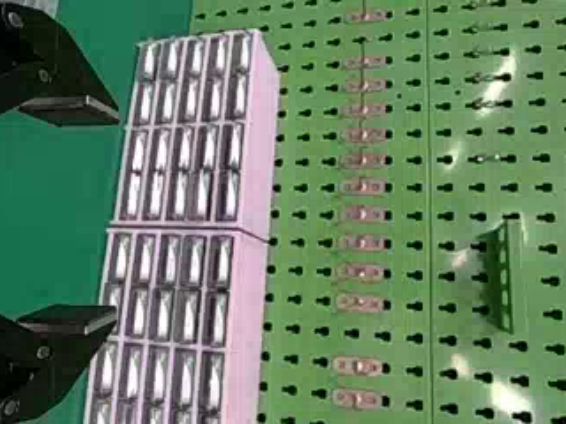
**Question:** In three-dimensional space, how far apart are pixel column 204, row 122 and pixel column 395, row 99? (in meters)
**Answer:** 0.35

**Question:** Pixel column 117, row 218 to pixel column 430, row 301, how far? (in meters)
**Answer:** 0.52

**Question:** Depth reading at pixel column 38, row 242? (in meters)
**Answer:** 0.48

**Question:** Tell me the distance between the camera and pixel column 204, row 122. (in meters)
**Answer:** 0.61

**Question:** please estimate depth for pixel column 430, row 301
(in meters)
**Answer:** 0.61

**Question:** Checking: how far is pixel column 62, row 257 from pixel column 38, row 242? (in meters)
**Answer:** 0.04

